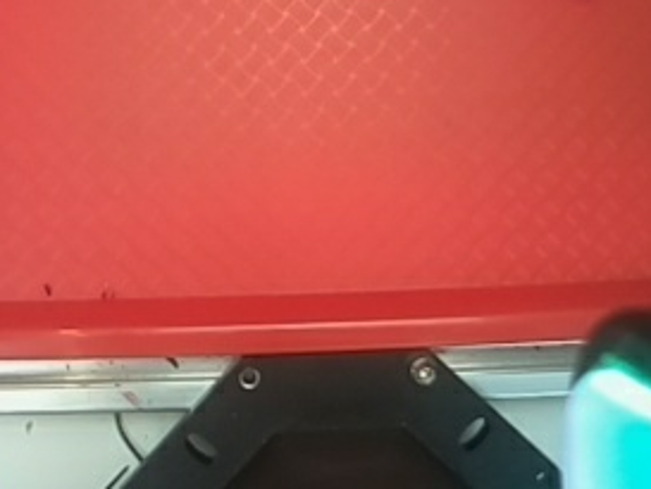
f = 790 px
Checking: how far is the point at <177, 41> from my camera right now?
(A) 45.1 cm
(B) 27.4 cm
B
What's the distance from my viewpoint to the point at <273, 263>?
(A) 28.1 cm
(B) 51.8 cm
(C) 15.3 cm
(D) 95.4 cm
A
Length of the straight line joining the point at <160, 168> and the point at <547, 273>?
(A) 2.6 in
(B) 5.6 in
B
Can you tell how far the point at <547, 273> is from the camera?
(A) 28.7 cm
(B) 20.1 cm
A
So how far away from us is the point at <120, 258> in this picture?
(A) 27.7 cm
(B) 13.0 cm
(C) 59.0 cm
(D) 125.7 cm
A
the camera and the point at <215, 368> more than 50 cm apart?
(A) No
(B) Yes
A
